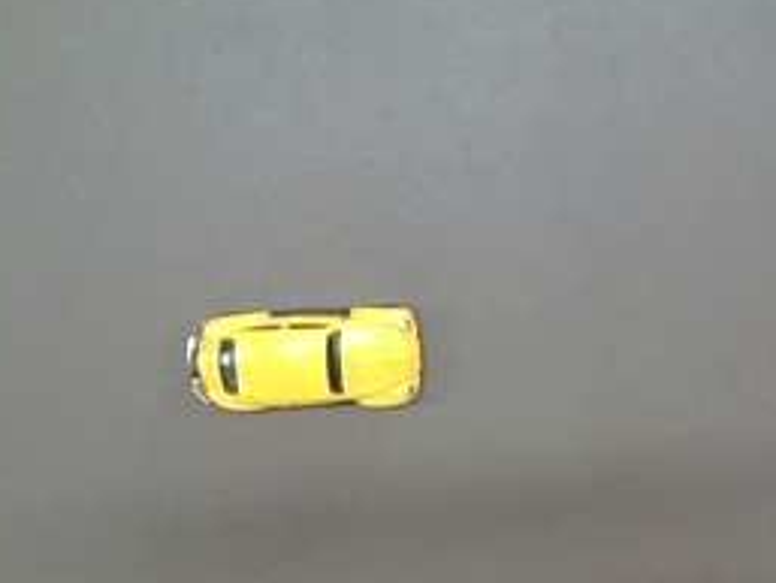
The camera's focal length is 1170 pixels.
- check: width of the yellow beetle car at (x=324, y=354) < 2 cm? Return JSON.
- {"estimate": false}
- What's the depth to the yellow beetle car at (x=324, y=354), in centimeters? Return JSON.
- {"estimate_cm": 54}
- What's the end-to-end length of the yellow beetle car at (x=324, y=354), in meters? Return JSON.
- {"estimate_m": 0.11}
